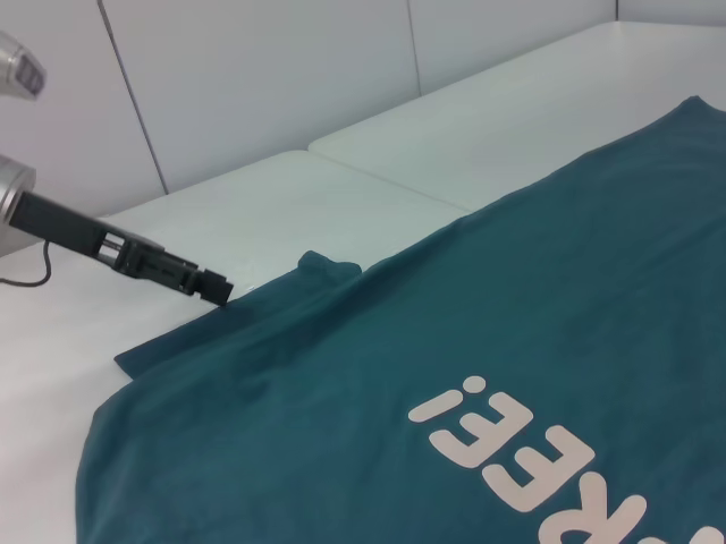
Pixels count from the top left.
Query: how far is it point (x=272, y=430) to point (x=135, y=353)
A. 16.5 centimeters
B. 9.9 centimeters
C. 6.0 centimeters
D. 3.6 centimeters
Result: A.
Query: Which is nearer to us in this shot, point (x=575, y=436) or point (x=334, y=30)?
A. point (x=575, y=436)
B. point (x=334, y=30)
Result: A.
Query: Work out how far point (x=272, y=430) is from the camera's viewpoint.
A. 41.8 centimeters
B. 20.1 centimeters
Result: A.
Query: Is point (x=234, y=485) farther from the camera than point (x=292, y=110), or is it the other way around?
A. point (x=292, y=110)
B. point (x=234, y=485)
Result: A.
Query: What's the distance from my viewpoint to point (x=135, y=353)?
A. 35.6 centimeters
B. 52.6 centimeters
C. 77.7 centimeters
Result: B.
